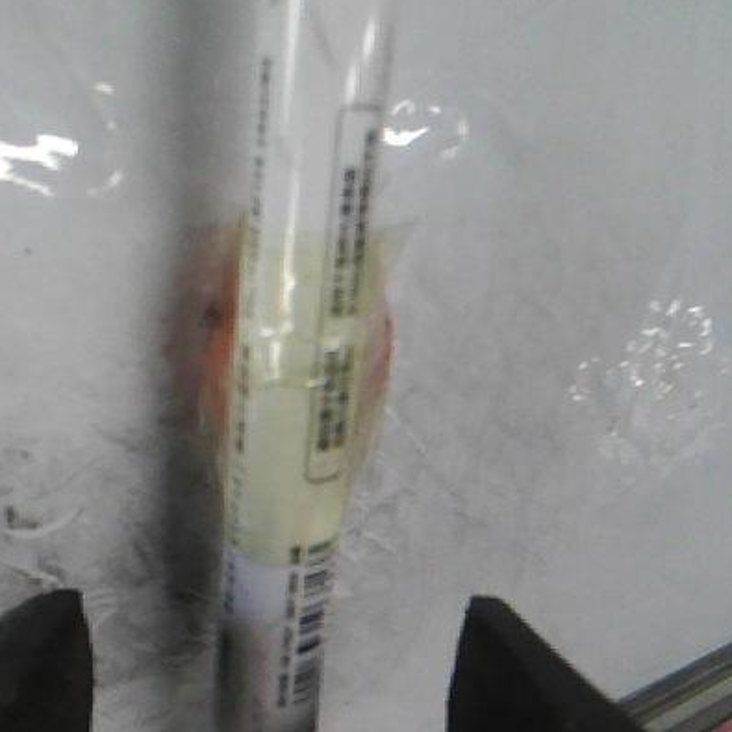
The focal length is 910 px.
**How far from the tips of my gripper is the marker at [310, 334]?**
Around 42 millimeters, I'd say.

